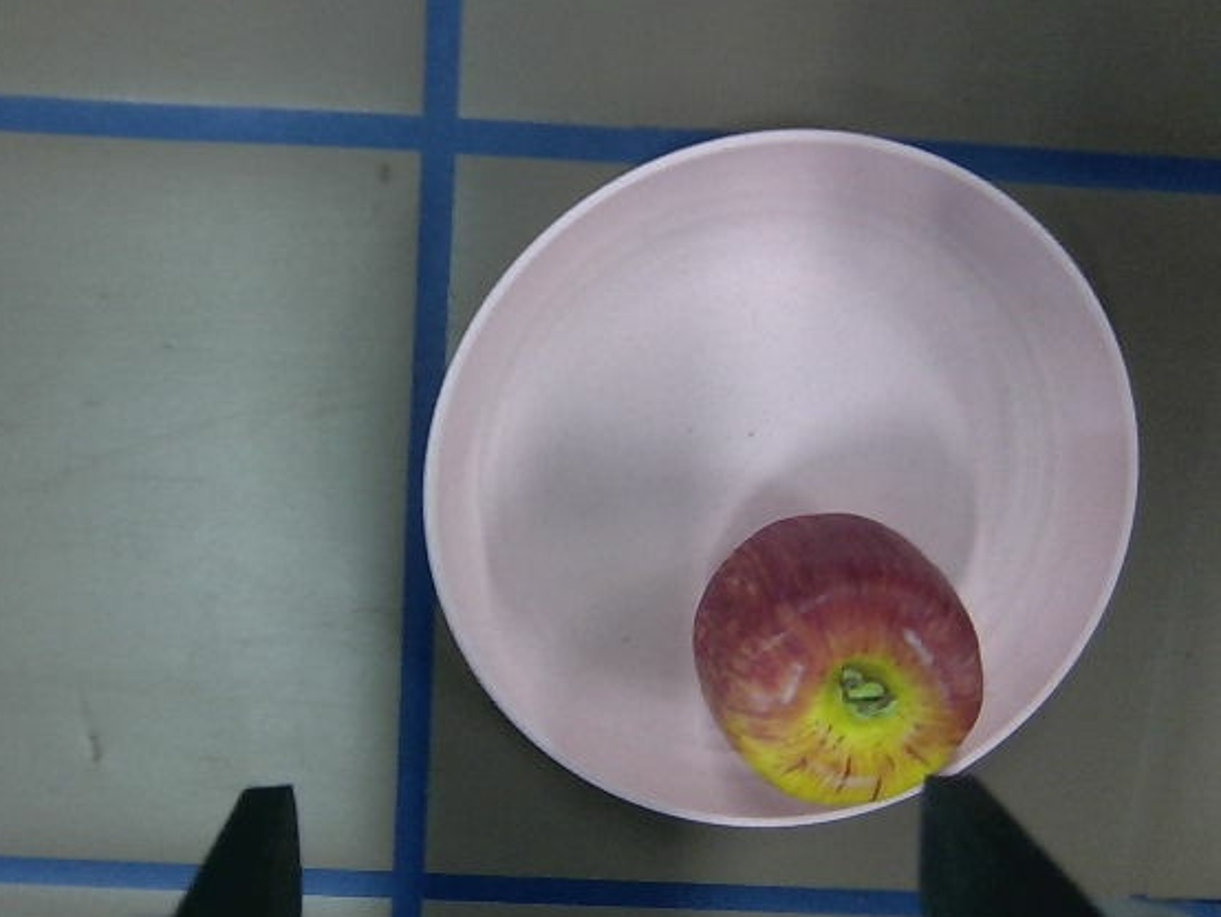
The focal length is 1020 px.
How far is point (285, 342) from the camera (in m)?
0.302
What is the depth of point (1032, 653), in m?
0.298
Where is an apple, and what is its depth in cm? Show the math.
Pixel: (836, 651)
Endpoints: (725, 733), (948, 584)
Size in the image = √((948 - 725)² + (733 - 584)²) = 268 px
Physical size ≈ 6.7 cm
Distance = focal length · physical size / size in the image = 1020 · 6.7 / 268 = 25.5 cm
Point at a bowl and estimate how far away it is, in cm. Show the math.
Pixel: (783, 325)
Endpoints: (426, 478), (1136, 478)
Size in the image = 1136 - 426 = 710 px
Physical size ≈ 19.8 cm
Distance = focal length · physical size / size in the image = 1020 · 19.8 / 710 = 28.4 cm
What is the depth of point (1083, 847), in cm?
33.7
